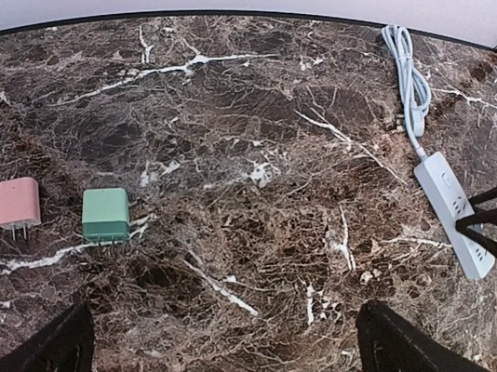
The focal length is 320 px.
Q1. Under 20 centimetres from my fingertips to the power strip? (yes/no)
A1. No.

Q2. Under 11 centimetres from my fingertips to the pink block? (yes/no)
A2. No.

